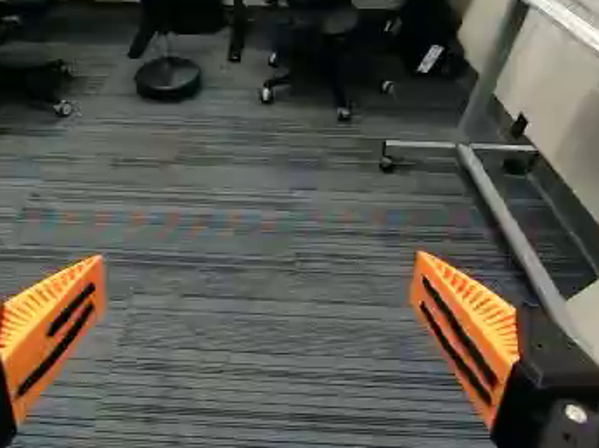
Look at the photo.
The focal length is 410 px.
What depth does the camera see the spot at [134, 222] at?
51.5 inches.
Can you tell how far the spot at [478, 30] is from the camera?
The depth is 79.3 inches.
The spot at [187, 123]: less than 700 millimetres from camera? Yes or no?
No
